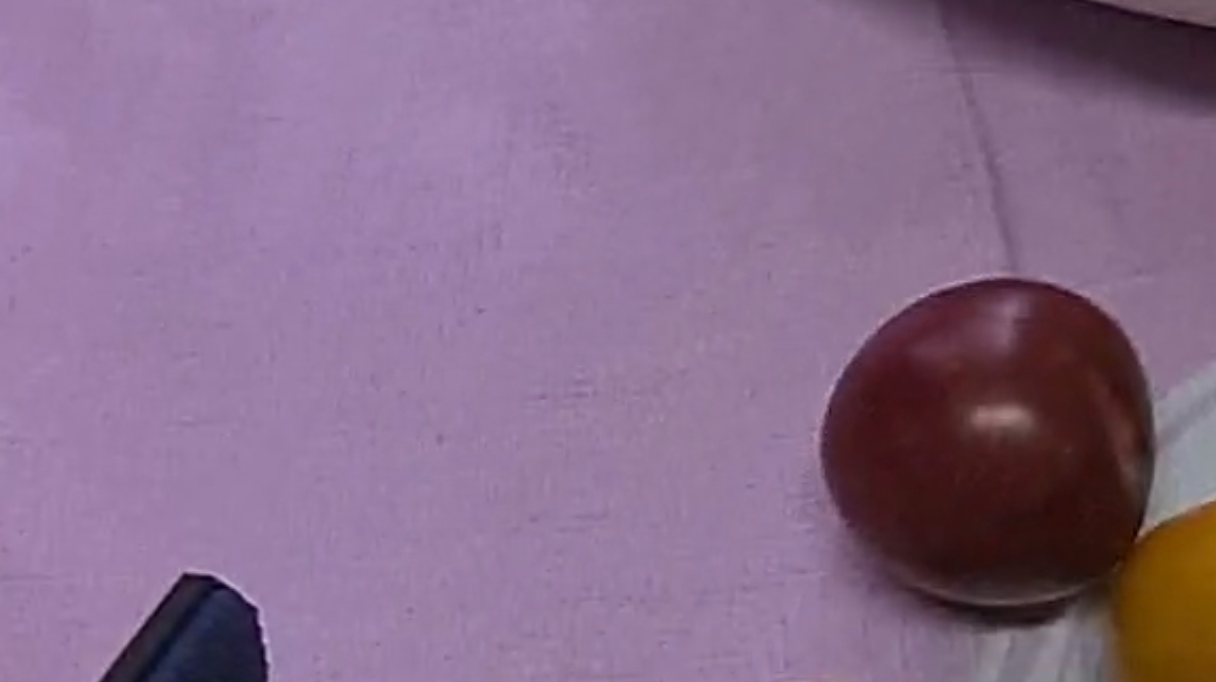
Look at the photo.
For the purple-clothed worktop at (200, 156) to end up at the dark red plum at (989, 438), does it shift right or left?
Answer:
right
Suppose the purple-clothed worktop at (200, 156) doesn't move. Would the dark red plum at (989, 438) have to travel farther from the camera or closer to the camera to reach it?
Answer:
farther
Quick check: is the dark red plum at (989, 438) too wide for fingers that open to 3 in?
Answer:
no
